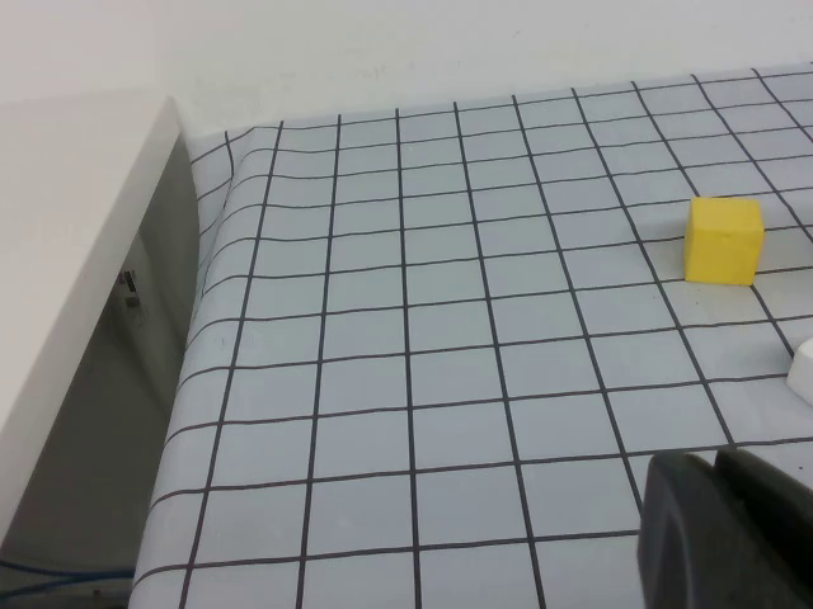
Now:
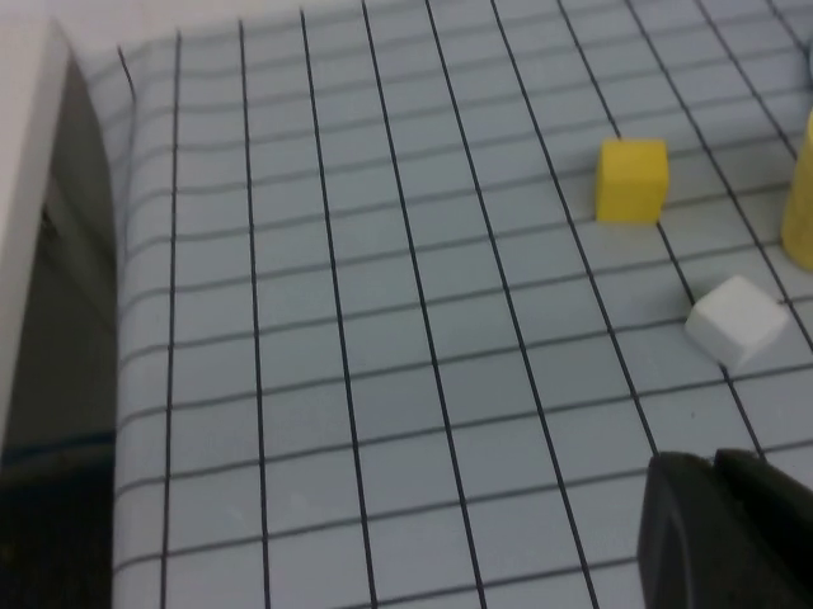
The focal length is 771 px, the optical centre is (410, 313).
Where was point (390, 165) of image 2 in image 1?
[470, 226]
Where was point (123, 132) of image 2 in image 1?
[217, 201]
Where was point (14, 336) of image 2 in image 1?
[80, 347]
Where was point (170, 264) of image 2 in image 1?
[243, 298]
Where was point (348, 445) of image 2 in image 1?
[405, 472]
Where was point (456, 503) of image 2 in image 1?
[522, 538]
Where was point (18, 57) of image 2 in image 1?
[131, 124]
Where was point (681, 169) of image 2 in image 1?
[775, 239]
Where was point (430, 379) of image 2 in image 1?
[499, 414]
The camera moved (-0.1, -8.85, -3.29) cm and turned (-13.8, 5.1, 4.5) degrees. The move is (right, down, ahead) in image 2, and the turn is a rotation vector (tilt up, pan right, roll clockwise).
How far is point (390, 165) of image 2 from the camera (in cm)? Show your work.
Same point in image 1: (470, 226)
Lens distortion: small
With the camera's turn undone = (470, 226) rotated by (13.8, -5.1, -4.5) degrees = (387, 27)
Disparity in y = 27 - 165 = -138 px
Pixels from centre = 27 - 313 = -286 px
Depth = (focal length * move down - pixels from centre * move ahead) / disparity = (771 * (-8.85) - (-286) * (-3.29)) / (-138) = (-6823.35 - 940.94) / (-138) = -7764.29 / (-138) = 56.3 cm
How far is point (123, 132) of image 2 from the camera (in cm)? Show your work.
Same point in image 1: (217, 201)
Lens distortion: small
With the camera's turn undone = (217, 201) rotated by (13.8, -5.1, -4.5) degrees = (110, 15)
Disparity in y = 15 - 132 = -117 px
Pixels from centre = 15 - 313 = -298 px
Depth = (focal length * move down - pixels from centre * move ahead) / disparity = (771 * (-8.85) - (-298) * (-3.29)) / (-117) = (-6823.35 - 980.42) / (-117) = -7803.77 / (-117) = 66.7 cm
